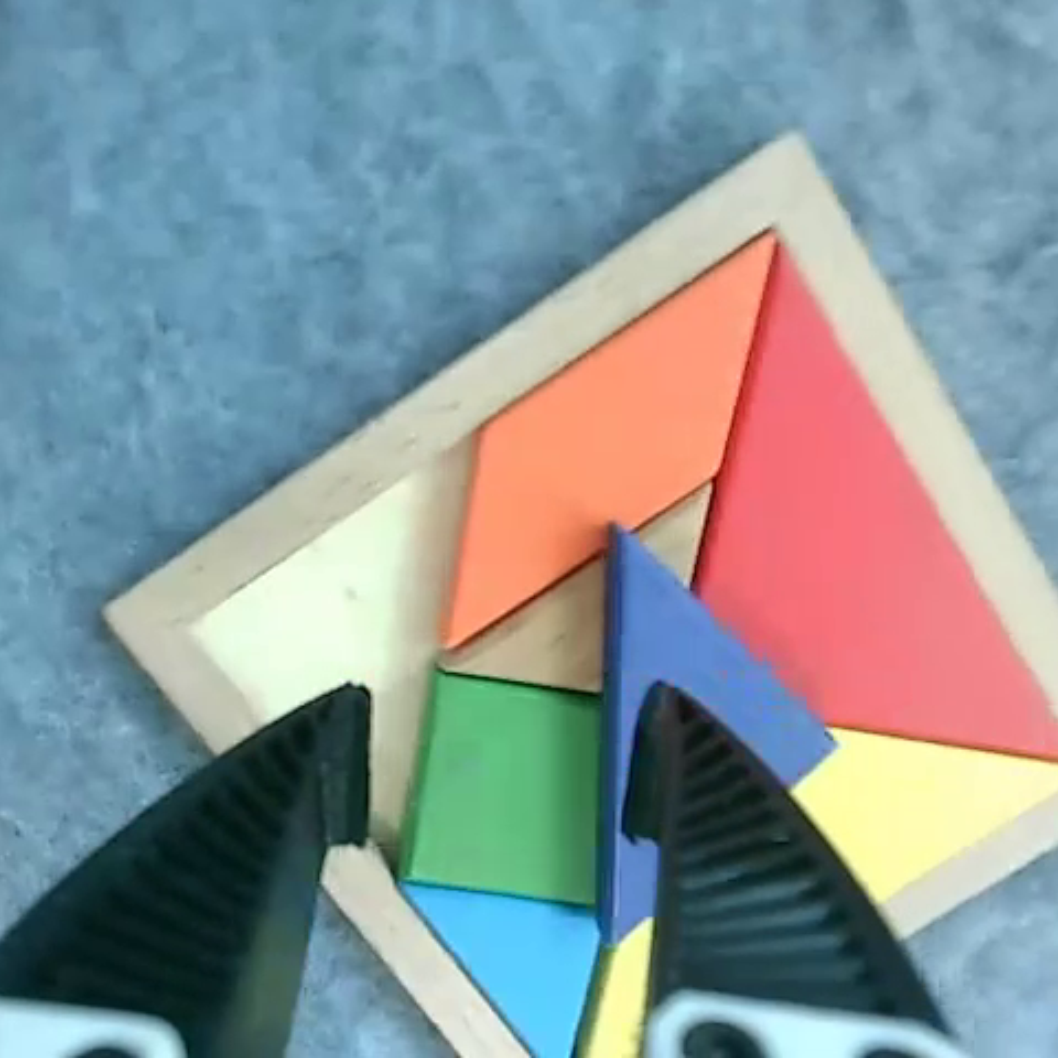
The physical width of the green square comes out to 28 millimetres.
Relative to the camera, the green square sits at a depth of 152 millimetres.
